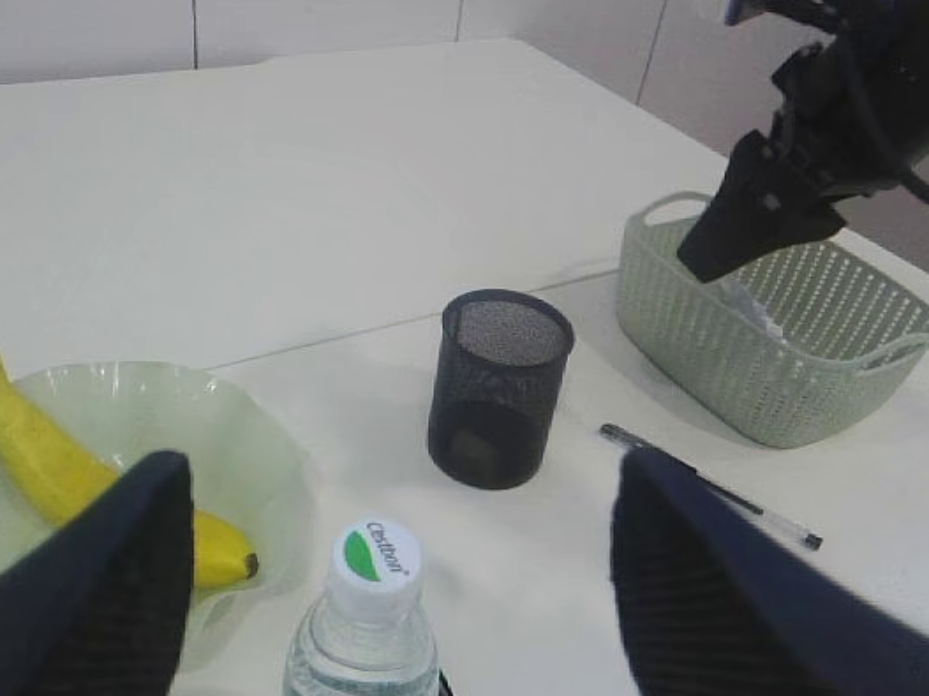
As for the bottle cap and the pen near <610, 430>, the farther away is the pen.
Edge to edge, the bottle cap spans 1.2 inches.
